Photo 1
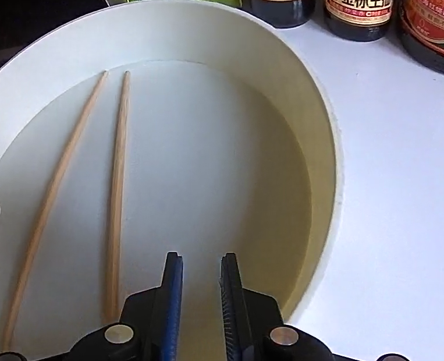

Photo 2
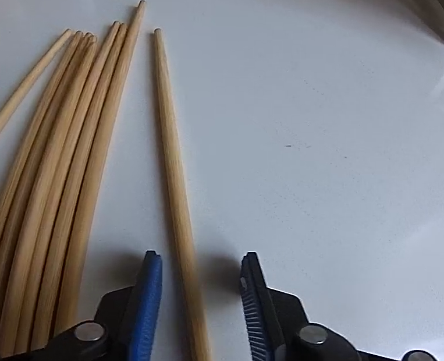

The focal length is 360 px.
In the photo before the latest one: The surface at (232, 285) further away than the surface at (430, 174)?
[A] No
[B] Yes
A
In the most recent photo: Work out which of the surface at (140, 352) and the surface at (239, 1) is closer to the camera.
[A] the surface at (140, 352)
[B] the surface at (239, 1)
A
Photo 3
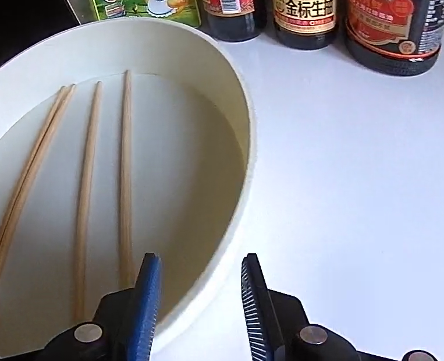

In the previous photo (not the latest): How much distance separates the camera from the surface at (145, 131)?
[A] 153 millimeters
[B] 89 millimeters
A
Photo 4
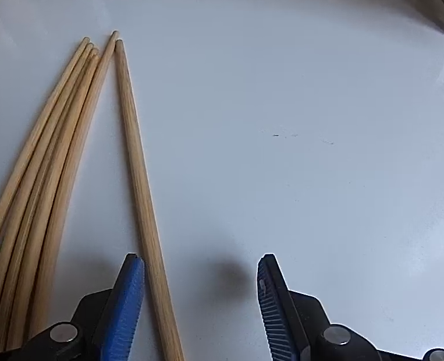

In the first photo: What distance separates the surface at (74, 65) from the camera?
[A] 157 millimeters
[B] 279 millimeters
B
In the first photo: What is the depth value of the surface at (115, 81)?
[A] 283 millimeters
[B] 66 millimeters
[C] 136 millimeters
A
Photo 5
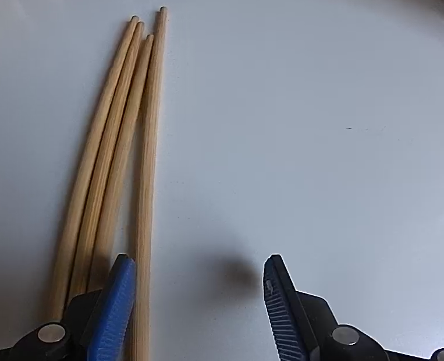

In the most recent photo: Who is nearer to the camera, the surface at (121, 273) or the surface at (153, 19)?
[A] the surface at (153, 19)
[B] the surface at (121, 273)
B
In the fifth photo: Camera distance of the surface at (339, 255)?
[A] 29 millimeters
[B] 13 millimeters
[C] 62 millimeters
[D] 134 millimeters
D
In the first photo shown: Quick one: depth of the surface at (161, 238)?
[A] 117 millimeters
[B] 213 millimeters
B
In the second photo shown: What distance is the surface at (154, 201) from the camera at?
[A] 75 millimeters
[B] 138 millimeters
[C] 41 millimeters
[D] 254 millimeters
B
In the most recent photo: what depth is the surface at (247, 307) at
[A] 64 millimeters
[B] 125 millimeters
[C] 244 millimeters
B
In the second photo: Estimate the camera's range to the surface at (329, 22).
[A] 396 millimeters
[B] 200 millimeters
B
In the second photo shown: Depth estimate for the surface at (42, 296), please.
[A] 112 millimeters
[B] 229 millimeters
A
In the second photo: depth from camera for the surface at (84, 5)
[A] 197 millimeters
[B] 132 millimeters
A
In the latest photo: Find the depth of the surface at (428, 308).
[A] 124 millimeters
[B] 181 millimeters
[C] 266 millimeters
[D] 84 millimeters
A
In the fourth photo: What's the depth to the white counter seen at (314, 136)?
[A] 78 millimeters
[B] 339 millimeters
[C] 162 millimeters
C
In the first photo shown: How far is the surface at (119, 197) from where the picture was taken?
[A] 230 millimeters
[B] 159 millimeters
A
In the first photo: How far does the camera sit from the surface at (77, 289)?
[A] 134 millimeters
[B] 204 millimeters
B
